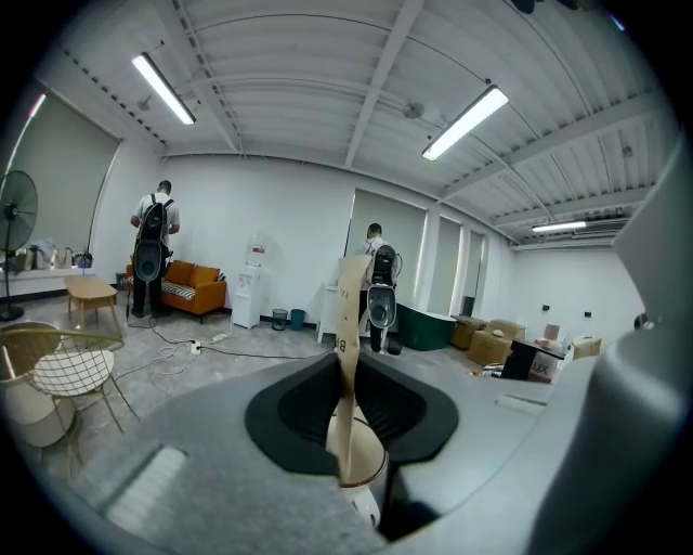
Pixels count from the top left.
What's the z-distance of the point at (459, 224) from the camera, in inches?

Approx. 125.4 inches.

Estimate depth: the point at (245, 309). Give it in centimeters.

Approx. 201.2 centimeters.

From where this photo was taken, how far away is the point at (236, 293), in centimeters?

Approx. 201.8 centimeters.

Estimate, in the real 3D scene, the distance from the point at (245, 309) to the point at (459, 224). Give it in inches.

Approx. 174.1 inches.

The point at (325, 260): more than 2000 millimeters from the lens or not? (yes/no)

Yes.

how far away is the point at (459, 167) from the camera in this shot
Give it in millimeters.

Approx. 1979 millimeters.

